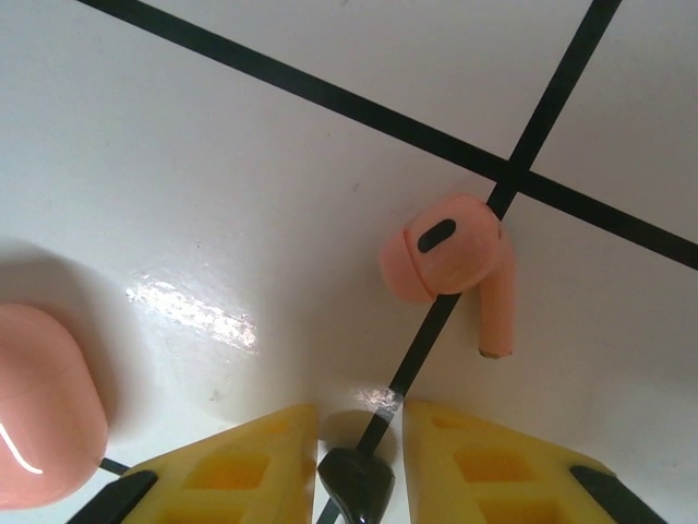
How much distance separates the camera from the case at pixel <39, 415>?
8 centimetres or so.

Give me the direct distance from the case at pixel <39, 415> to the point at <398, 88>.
About 9 centimetres, straight-line.

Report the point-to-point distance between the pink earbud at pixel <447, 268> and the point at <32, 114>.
~8 centimetres

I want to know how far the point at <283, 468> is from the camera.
About 6 centimetres from the camera.

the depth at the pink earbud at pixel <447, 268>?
Depth: 7 centimetres.

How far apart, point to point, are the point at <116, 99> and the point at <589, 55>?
I get 8 centimetres.

